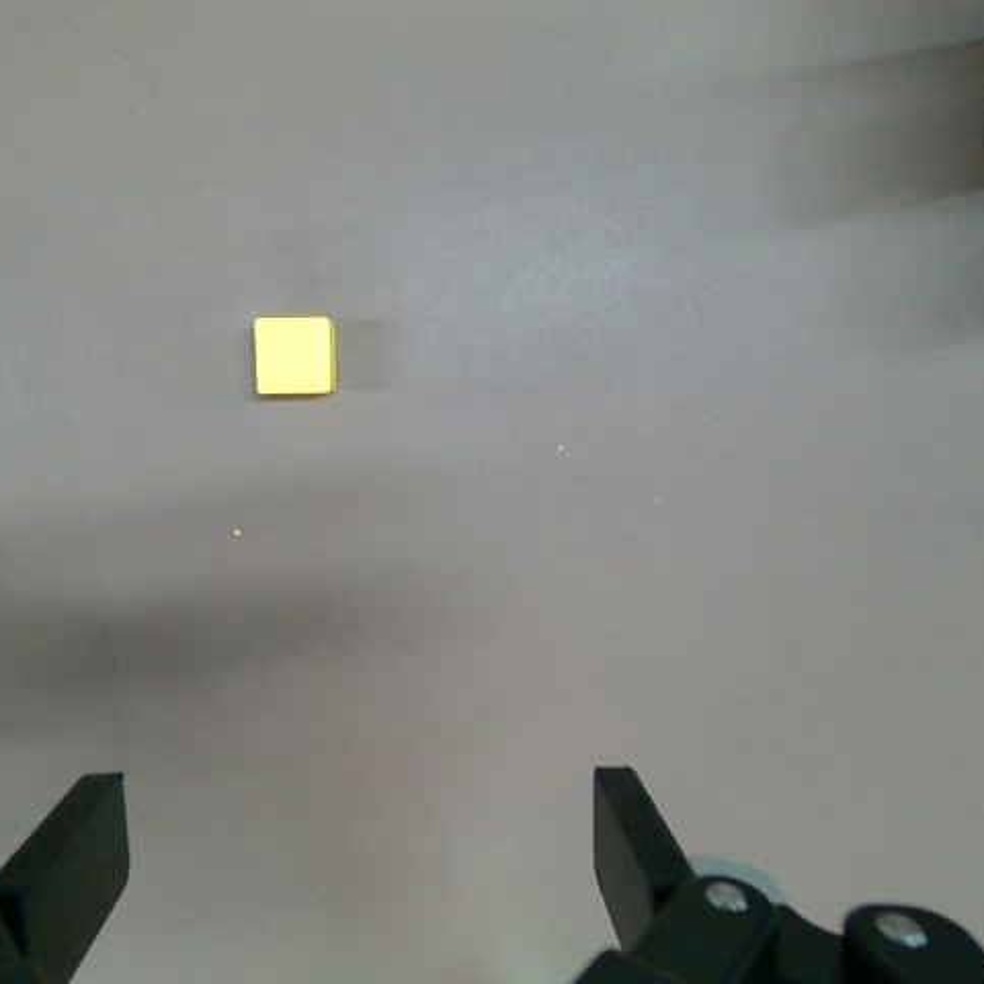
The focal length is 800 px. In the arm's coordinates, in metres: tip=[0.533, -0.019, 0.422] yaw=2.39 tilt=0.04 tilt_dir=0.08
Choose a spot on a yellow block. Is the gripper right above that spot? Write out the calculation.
Yellow block: at (292, 355)
Where the gripper would land: (408, 492)
Error right in the picture: about -0.076 m
Error up in the picture: about 0.099 m
Picture right, in the arm's axes = (cos(yaw), sin(yaw)) = (cos(2.39), sin(2.39)) = (-0.731, 0.683)
Picture up, in the arm's axes = (-sin(yaw), cos(yaw)) = (-0.683, -0.731)
Move = error right * picture right + error up * picture up = -0.076 * (-0.731, 0.683) + 0.099 * (-0.683, -0.731) = (-0.012, -0.124) m
New position = tip + move = (0.533, -0.019) + (-0.012, -0.124) = (0.521, -0.143) m
Length of the move = sqrt((-0.012)^2 + (-0.124)^2) = 0.125 m
Lined up (within 0.02 m)? 0.125 >= 0.02, so no
